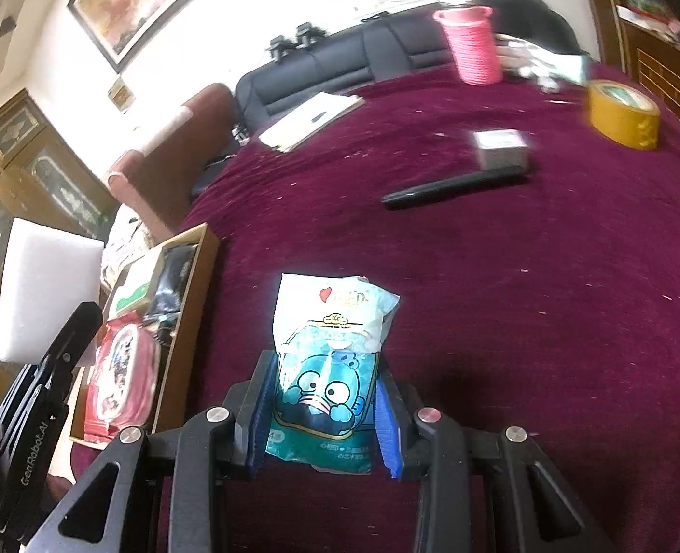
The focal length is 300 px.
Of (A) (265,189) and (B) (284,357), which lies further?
(A) (265,189)

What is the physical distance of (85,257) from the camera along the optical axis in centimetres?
13.1

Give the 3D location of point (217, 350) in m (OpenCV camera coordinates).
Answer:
(-0.122, 0.075, 0.274)

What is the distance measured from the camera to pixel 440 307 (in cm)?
20.9

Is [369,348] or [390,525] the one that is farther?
[390,525]

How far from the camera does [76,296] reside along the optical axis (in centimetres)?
12.4

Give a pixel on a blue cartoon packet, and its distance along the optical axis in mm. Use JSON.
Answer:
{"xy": [329, 373], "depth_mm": 97}

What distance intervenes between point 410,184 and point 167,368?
311mm

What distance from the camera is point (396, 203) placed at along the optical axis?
28.6 centimetres

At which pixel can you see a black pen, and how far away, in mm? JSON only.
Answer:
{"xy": [454, 187], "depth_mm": 264}

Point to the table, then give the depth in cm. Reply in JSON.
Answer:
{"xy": [541, 286], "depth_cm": 18.1}

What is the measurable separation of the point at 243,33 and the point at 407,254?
184.4 centimetres

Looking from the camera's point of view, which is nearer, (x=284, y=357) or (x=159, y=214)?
(x=284, y=357)

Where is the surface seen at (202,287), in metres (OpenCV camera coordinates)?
(-0.164, 0.013, 0.329)

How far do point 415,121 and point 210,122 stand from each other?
151.1cm

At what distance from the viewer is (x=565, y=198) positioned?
211 millimetres

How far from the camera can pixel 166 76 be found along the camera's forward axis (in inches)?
58.70

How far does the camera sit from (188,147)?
1331 millimetres

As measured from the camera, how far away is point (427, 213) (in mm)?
271

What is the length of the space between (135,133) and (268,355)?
2.882 metres
